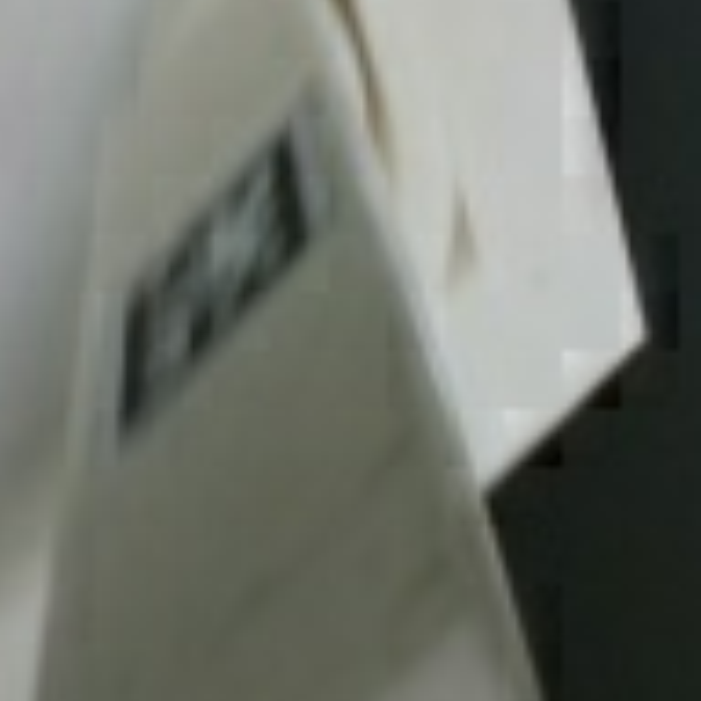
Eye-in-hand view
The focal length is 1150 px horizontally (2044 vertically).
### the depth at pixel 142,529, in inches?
~3.6 inches.

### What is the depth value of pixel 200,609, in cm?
~7.9 centimeters.

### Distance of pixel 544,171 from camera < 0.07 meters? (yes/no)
No.

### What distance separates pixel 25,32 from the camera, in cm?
~18.4 centimeters.

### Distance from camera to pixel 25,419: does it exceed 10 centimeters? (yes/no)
Yes.

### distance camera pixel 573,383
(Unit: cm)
~18.5 centimeters.

